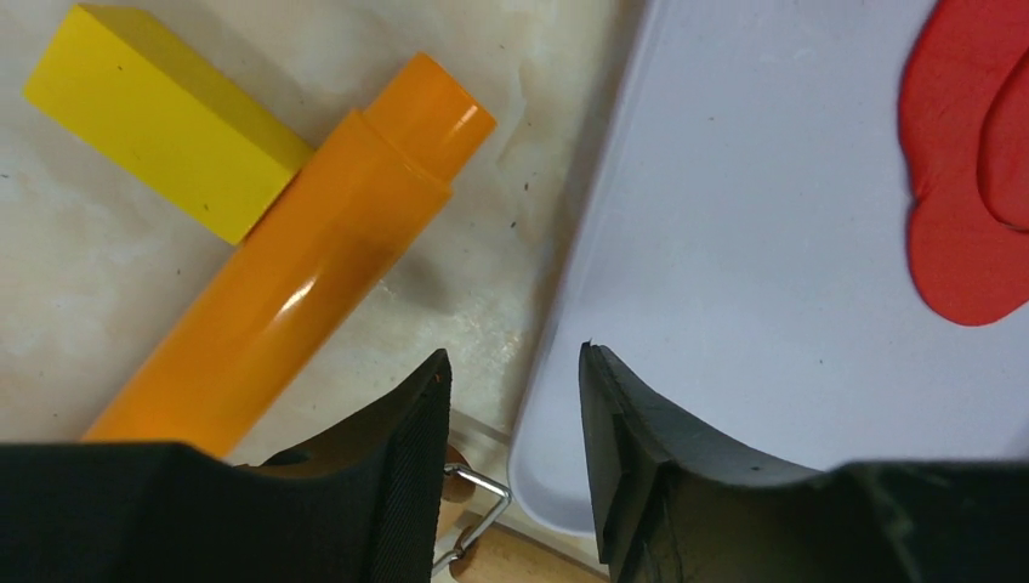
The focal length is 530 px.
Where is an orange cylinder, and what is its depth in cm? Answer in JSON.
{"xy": [365, 194], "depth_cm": 12.0}
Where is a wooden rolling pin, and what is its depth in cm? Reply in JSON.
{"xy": [505, 559], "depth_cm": 18.9}
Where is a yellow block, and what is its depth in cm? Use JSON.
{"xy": [123, 84], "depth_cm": 10.8}
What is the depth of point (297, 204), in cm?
12.2
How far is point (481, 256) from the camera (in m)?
0.159
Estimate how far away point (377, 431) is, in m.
0.087
